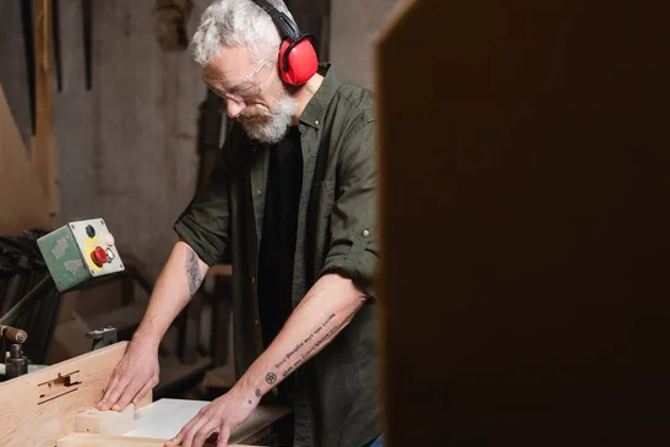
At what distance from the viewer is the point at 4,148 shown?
142 inches

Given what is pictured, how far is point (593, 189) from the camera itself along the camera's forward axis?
1.04 feet

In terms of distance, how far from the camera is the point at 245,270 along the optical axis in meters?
2.05

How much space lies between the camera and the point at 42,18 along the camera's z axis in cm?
393

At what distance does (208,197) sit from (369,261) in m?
0.66

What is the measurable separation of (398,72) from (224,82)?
1594 mm

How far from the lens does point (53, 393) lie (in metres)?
1.47

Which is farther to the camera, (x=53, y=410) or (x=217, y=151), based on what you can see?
(x=217, y=151)

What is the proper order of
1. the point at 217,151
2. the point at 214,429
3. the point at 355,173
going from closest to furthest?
the point at 214,429
the point at 355,173
the point at 217,151

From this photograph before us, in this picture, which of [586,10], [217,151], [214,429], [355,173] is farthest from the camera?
[217,151]

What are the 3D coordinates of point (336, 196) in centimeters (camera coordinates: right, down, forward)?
(0, -6, 181)

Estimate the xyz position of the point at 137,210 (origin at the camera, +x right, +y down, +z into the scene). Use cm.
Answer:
(-108, -7, 431)

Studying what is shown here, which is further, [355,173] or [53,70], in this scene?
[53,70]

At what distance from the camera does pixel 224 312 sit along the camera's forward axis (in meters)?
4.18

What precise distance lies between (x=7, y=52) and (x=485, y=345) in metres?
3.91

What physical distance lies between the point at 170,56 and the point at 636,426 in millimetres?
4129

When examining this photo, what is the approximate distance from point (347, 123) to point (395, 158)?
151 centimetres

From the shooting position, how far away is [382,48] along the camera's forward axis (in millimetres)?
331

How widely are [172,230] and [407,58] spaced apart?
4062 mm

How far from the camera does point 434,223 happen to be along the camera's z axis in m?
0.34

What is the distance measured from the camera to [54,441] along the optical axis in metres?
1.47

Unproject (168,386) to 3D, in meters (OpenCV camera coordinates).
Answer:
(-0.81, 0.79, 3.84)

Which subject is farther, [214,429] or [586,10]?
[214,429]
